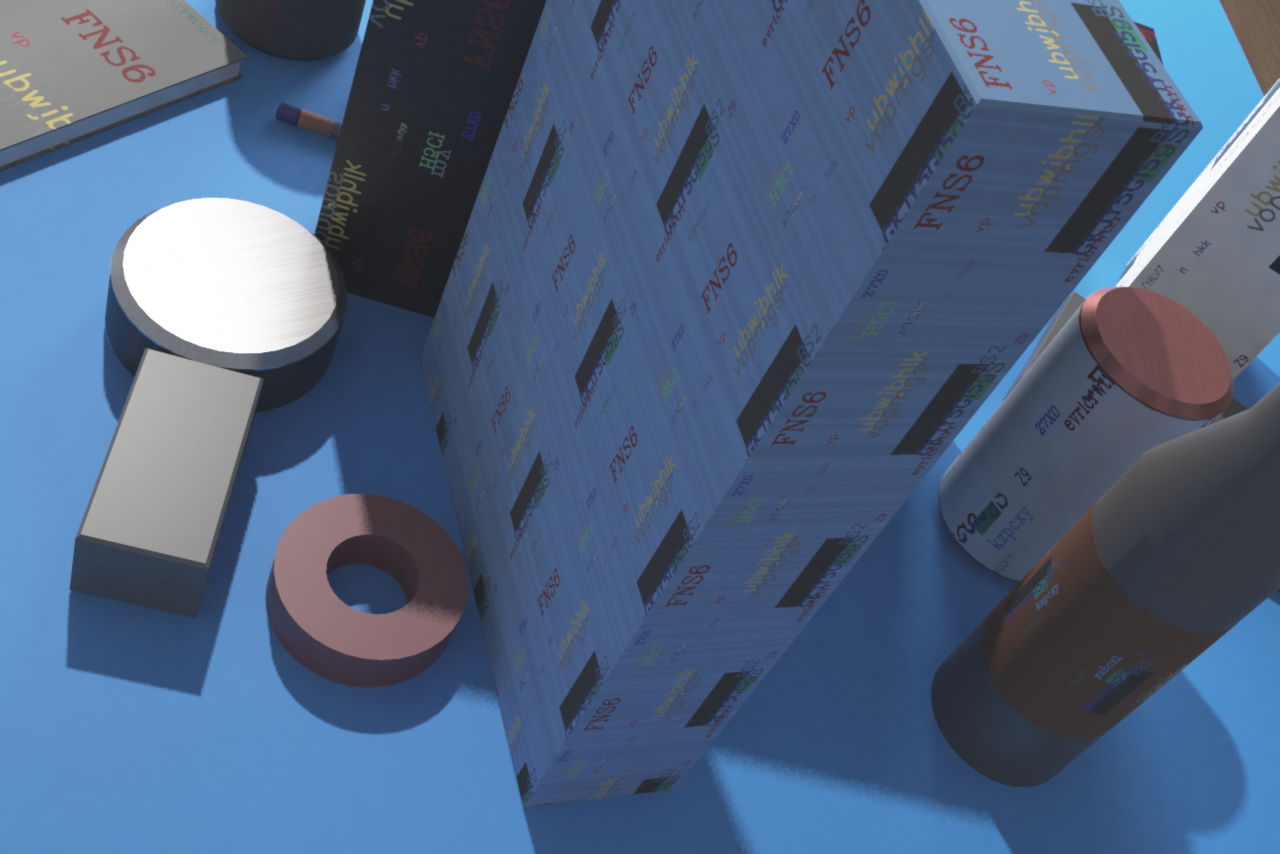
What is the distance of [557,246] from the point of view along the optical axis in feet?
1.547

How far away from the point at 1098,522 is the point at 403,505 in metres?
0.239

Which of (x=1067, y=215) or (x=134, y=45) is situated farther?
(x=134, y=45)

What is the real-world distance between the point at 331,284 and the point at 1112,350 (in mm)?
292

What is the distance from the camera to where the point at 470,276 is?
1.801ft

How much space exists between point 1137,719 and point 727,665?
24.7 centimetres

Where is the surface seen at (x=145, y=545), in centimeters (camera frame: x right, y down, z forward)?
(-15.6, 3.7, 47.8)

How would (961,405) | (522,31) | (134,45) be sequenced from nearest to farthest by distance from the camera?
(961,405)
(522,31)
(134,45)

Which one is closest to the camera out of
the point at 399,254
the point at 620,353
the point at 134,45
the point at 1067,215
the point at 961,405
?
the point at 1067,215

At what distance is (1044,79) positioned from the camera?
29.3cm

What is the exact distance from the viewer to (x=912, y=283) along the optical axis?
0.321 meters

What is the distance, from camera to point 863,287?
1.042 feet

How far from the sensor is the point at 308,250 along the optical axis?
57.6 centimetres

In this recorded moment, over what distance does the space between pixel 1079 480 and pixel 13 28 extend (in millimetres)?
471

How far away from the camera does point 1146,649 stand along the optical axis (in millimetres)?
503

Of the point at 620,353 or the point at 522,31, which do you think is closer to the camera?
the point at 620,353

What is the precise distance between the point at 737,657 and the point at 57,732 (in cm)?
21.0

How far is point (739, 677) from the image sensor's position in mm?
463

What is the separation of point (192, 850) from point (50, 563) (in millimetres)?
110

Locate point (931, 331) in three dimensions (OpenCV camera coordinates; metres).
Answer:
(0.065, -0.021, 0.338)

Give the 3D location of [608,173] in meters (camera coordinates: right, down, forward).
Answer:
(-0.009, -0.073, 0.436)

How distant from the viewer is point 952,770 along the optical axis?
57.1cm
